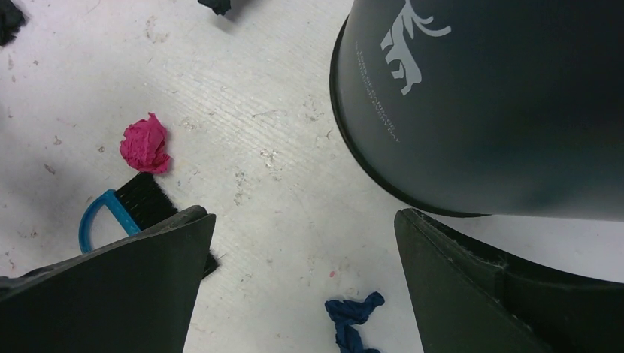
[request] What is the direct line distance between point x=7, y=212 and point x=185, y=111?
[a] 17 centimetres [b] 4 centimetres [c] 33 centimetres [d] 8 centimetres
[reply] [a] 17 centimetres
[request] 62 centimetres: is point x=7, y=212 farther than that from the camera?
[a] No [b] Yes
[reply] [a] No
[request] How much distance separates the camera from point x=614, y=23?
[a] 14 centimetres [b] 4 centimetres [c] 9 centimetres [d] 6 centimetres
[reply] [d] 6 centimetres
[request] the camera and point x=495, y=112 less than 20 centimetres apart?
[a] No [b] Yes
[reply] [b] Yes
[request] Quick one: depth of point x=162, y=157?
[a] 26 centimetres [b] 13 centimetres [c] 18 centimetres [d] 38 centimetres
[reply] [a] 26 centimetres
[request] Which has the lower depth value, point x=454, y=99 or point x=529, y=110?
[a] point x=454, y=99 [b] point x=529, y=110
[reply] [b] point x=529, y=110
